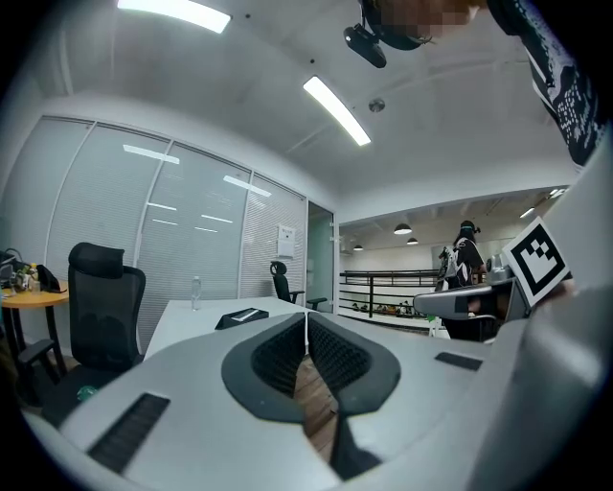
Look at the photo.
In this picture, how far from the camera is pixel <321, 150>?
2.73m.
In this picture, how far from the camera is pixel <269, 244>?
1.95m.
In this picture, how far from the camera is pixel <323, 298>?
1.58m.
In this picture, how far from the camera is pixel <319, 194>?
2.88m.
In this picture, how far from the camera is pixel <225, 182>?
1.57m.
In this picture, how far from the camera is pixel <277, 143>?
2.21m.
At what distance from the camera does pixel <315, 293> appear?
3.02m.
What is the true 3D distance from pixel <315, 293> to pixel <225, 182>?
2.64m.
